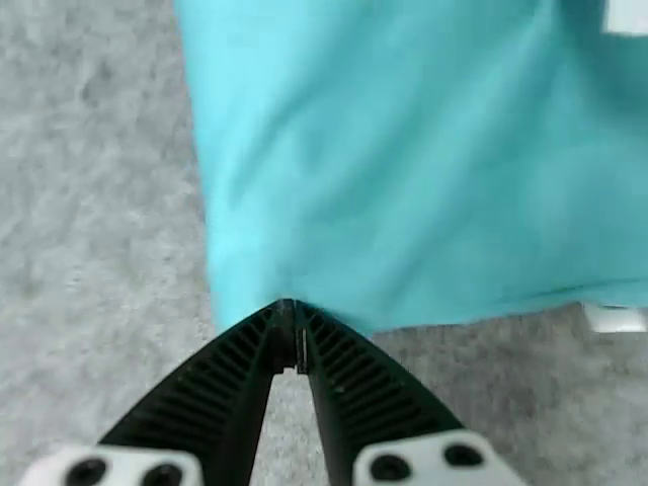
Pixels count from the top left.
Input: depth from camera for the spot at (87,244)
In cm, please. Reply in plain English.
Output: It's 16.6 centimetres away.
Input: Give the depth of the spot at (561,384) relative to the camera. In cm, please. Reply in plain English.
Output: The spot at (561,384) sits about 18.6 centimetres away.
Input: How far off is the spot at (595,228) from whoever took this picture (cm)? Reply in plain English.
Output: Roughly 14.6 centimetres from the viewpoint.
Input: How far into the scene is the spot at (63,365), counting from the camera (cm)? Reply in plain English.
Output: The spot at (63,365) sits about 17.4 centimetres away.
